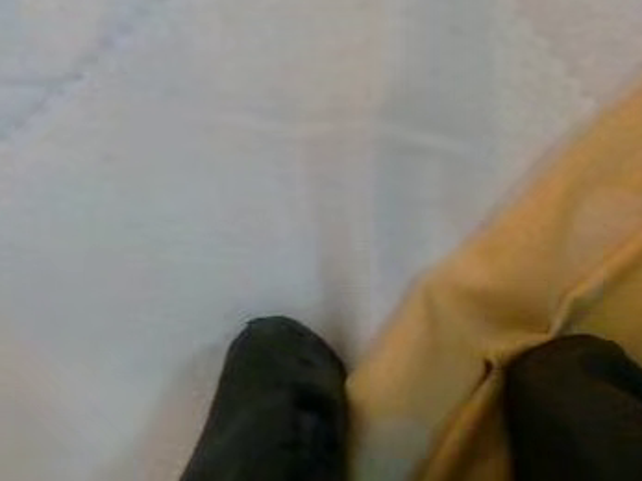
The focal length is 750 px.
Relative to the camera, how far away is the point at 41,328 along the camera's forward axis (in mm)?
103

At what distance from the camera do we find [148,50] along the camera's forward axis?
3.95 inches

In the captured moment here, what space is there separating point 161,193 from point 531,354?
0.170ft

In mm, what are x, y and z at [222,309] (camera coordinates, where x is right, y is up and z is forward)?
(-13, -9, 100)

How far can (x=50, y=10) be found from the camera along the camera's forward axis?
3.99 inches

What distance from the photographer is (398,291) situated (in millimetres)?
94

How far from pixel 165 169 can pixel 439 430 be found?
4.9 cm

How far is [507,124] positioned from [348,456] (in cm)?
4.5

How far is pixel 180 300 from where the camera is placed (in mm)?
101

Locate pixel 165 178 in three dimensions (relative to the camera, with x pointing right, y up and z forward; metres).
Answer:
(-0.020, 0.008, 0.102)

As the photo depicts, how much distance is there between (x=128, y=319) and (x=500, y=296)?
49mm

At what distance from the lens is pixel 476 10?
3.76 inches

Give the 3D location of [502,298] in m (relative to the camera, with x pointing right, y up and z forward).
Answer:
(0.022, -0.007, 0.090)

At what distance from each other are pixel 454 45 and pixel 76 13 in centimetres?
4.8

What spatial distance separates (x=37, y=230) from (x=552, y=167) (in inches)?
2.63

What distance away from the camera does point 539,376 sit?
0.08 m

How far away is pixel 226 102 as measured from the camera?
0.10m

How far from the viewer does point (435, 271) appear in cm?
9.3
